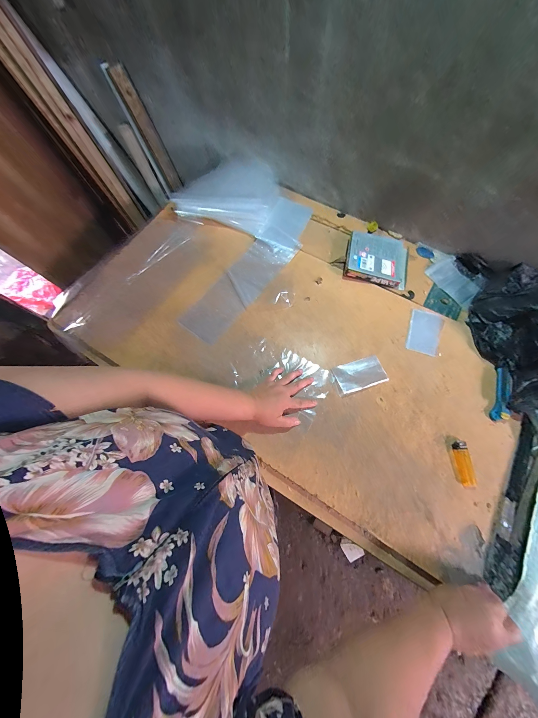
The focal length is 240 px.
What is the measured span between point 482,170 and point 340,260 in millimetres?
304

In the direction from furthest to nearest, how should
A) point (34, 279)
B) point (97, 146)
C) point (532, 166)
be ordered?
1. point (34, 279)
2. point (97, 146)
3. point (532, 166)

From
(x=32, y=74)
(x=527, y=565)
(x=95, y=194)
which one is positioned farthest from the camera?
(x=95, y=194)

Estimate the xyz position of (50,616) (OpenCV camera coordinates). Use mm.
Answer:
(-126, 148, 139)

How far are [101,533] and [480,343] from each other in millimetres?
726

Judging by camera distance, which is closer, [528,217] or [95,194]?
[528,217]

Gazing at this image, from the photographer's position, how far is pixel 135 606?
0.485ft

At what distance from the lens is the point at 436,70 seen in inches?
15.78

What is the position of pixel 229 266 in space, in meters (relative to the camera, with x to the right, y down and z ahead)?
(-0.106, -0.249, 0.646)

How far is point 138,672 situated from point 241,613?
0.245 feet

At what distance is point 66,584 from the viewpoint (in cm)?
14.9

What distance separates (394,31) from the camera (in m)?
0.40

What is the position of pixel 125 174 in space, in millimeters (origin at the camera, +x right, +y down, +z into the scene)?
(-700, -895, 1167)

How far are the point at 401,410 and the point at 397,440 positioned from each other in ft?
0.20

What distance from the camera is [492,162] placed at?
45.2 centimetres

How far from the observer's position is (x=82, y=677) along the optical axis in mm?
130

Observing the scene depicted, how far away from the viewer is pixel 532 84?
0.36m

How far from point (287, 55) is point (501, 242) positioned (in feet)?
1.97

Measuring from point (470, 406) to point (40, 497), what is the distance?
2.210 feet

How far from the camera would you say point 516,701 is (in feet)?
3.04

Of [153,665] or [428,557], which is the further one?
[428,557]

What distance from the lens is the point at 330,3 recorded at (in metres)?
0.40

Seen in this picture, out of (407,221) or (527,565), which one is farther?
(407,221)
